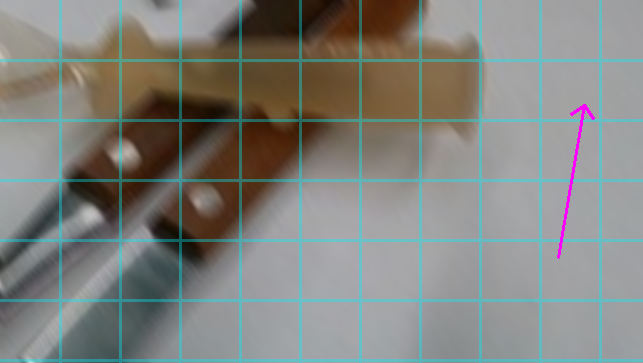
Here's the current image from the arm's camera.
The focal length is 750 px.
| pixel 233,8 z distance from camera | 0.19 metres |
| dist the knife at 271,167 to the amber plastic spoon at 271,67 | 0.02 metres |
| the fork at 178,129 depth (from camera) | 0.15 metres |
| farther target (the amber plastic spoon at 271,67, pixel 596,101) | pixel 596,101 |
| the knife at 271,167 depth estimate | 0.15 metres |
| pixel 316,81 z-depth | 0.15 metres |
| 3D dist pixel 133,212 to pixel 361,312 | 0.05 metres |
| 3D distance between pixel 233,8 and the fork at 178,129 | 0.05 metres |
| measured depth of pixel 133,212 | 0.15 metres |
